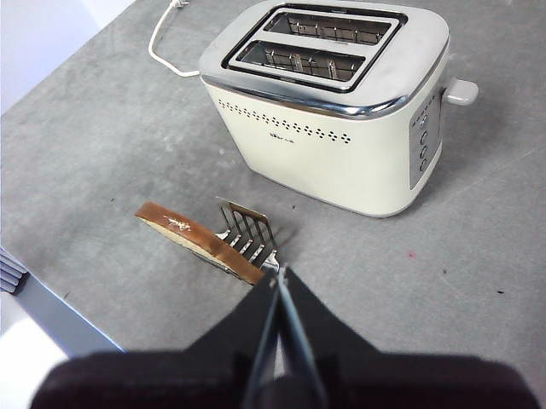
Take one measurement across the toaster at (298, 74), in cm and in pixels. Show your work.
True size: about 27.7 cm
Endpoints: (212, 41), (441, 131)
Apparent size = sqrt((441 - 212)^2 + (131 - 41)^2) = 246 px
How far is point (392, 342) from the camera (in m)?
0.385
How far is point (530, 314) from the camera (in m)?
0.366
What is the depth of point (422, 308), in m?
0.395
